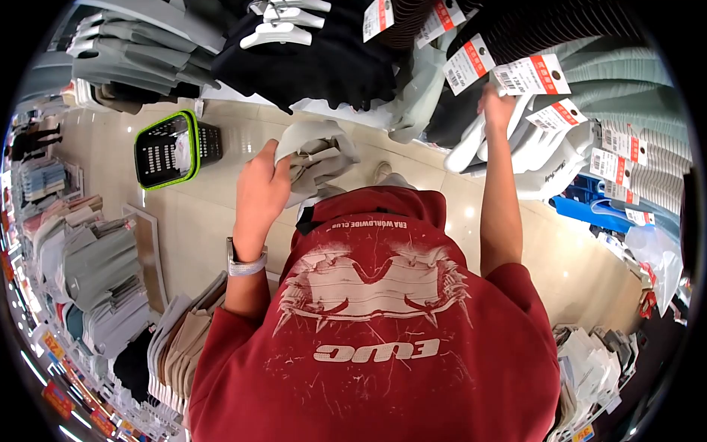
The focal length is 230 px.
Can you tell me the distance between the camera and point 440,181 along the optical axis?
1.382m

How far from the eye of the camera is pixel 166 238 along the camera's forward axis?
1559 mm

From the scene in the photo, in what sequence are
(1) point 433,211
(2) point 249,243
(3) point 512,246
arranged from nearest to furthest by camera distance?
(2) point 249,243 → (3) point 512,246 → (1) point 433,211

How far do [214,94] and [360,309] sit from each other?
1.603 meters

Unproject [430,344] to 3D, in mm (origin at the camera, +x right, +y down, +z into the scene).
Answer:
(72, 115, 183)

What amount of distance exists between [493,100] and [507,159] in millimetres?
110

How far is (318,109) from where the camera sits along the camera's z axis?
3.620ft

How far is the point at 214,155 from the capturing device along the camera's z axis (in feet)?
3.992

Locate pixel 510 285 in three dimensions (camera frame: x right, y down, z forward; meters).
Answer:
(0.214, 0.087, 0.249)

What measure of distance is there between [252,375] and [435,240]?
0.287 m

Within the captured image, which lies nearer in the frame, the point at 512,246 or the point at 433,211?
the point at 512,246

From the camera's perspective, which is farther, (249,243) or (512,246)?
(512,246)

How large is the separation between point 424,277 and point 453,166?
293 mm

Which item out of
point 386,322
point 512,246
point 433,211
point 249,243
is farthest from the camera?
point 433,211

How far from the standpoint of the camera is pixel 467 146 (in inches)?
16.45

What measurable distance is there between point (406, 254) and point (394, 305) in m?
0.084

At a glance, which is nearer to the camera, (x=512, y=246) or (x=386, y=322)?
(x=386, y=322)

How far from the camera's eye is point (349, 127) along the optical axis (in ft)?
4.001

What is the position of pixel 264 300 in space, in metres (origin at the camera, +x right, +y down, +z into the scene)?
(-0.144, 0.128, 0.336)

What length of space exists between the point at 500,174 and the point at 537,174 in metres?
0.426

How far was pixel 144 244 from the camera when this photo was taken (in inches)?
61.44

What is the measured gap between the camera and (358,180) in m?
1.380

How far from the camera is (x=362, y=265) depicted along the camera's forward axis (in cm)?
27.1
